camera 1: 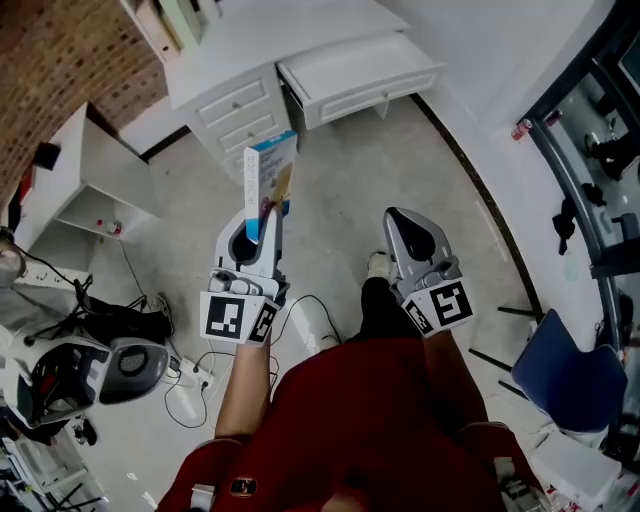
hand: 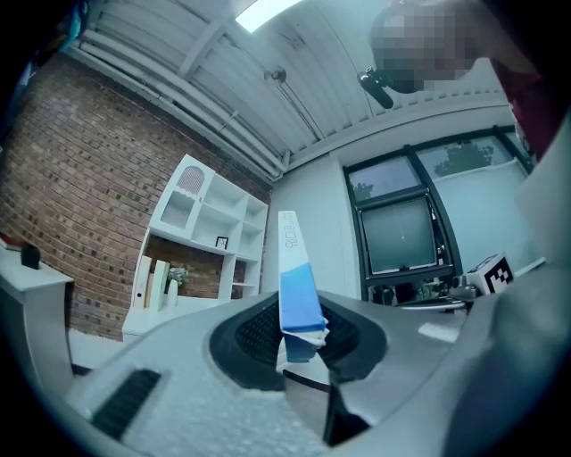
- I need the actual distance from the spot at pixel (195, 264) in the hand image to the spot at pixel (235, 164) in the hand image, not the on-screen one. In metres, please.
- about 1.32 meters
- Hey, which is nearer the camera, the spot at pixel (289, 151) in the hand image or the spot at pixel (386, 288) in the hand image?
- the spot at pixel (386, 288) in the hand image
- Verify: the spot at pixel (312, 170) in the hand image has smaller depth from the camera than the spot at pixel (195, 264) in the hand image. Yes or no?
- no
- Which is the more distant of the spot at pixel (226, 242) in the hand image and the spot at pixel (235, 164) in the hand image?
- the spot at pixel (235, 164) in the hand image
